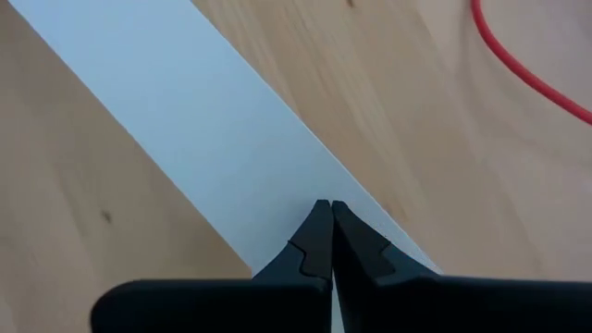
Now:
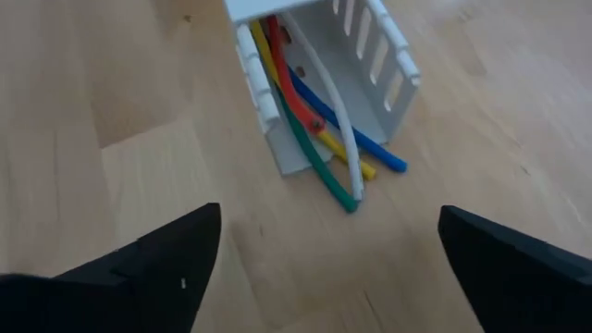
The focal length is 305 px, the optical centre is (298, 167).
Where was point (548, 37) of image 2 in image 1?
[460, 220]
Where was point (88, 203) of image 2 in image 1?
out of view
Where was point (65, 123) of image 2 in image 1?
out of view
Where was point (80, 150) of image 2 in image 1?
out of view
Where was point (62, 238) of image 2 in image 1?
out of view
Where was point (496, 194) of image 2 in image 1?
out of view
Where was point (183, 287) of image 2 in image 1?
on the gripper
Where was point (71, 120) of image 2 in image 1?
out of view
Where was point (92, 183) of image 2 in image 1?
out of view
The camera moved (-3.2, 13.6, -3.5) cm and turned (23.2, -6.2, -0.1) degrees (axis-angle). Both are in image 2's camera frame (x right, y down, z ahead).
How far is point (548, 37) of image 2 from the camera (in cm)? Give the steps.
In image 1: (460, 220)
Lens distortion: small
Without the rotation = (460, 220) rotated by (-23.2, 6.2, 0.1) degrees = (541, 377)
Shift in y = 377 - 37 = 340 px
Pixels from centre = 377 - 167 = 210 px
Depth = (focal length * move down - pixels from centre * move ahead) / shift = (305 * 13.6 - 210 * (-3.5)) / 340 = (4148 - (-735)) / 340 = 4883 / 340 = 14.4 cm
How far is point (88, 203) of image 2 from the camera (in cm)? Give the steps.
In image 1: out of view, so can't triangulate
Estimated depth ≈ 11.8 cm
